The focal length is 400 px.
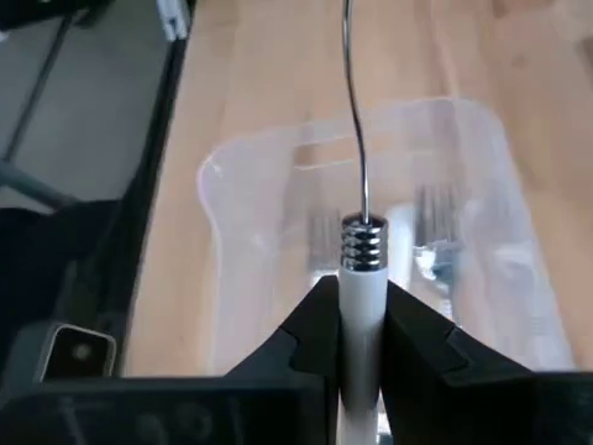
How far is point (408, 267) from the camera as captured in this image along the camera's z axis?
0.720 feet

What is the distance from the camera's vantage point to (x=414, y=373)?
67 millimetres

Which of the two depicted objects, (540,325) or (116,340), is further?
(116,340)

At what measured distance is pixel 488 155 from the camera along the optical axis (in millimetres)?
243

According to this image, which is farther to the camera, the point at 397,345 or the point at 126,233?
the point at 126,233

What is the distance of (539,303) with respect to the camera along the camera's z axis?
198 millimetres

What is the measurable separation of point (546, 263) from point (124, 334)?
25.7cm

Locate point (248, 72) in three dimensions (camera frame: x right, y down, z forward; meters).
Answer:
(-0.040, -0.128, 0.343)

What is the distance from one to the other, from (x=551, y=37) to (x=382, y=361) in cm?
28.8

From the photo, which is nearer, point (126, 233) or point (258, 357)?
point (258, 357)

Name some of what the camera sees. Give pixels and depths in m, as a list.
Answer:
- ribbed metal collar (363,241): 0.079 m

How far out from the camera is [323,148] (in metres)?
0.28

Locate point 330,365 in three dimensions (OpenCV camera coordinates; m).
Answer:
(0.005, 0.022, 0.062)

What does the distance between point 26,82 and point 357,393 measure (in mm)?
2138

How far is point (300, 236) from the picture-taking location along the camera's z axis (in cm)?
25.7

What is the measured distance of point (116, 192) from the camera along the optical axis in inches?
13.50

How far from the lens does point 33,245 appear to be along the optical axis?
1.396 ft

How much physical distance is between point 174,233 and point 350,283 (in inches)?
9.09
